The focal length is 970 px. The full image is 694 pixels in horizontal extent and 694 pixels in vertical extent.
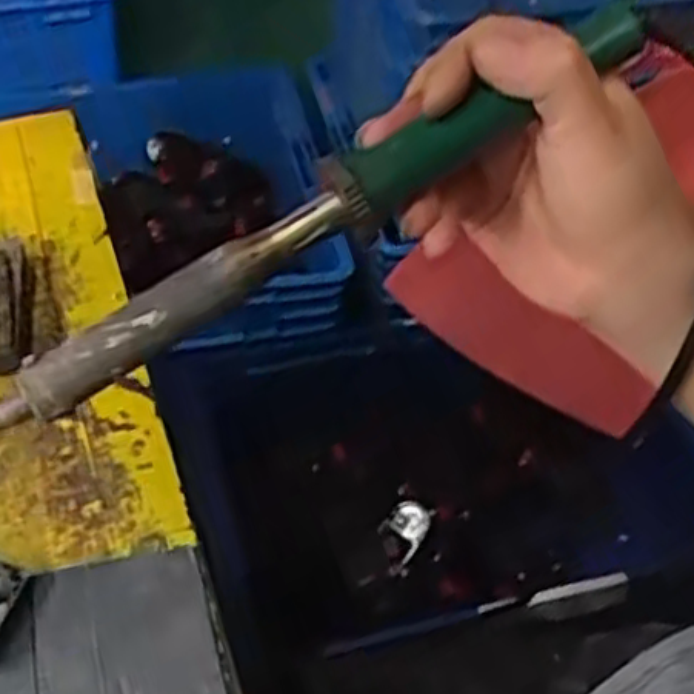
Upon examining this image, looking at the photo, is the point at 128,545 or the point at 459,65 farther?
the point at 128,545

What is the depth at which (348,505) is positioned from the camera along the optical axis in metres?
1.11

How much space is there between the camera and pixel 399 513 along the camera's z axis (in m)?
1.14

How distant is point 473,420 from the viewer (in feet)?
3.84

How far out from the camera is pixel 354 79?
46.11 inches

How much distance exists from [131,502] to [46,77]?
1311 millimetres

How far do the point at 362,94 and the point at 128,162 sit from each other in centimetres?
30.8

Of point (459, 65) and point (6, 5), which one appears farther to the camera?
point (6, 5)

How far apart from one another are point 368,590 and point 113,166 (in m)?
0.61

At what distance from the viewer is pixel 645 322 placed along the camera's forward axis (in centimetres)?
36.5

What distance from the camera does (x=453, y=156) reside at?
331 millimetres

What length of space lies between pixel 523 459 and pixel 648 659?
2.211 ft

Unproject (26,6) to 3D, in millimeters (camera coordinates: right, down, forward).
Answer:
(-446, -474, 1348)

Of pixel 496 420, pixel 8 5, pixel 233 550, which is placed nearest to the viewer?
pixel 233 550

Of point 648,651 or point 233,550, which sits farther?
point 233,550

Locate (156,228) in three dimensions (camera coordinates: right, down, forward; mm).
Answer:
(-225, -140, 1137)

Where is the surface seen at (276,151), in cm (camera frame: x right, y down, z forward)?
(-9.6, -26.4, 130.6)

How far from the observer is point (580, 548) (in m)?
1.10

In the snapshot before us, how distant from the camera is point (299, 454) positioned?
1073 mm

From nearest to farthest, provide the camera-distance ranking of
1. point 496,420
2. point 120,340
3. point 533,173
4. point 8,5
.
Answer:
point 120,340, point 533,173, point 496,420, point 8,5

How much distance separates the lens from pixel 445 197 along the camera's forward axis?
0.34m

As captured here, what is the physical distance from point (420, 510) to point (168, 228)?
1.472 ft

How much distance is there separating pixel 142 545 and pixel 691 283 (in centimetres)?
23.4
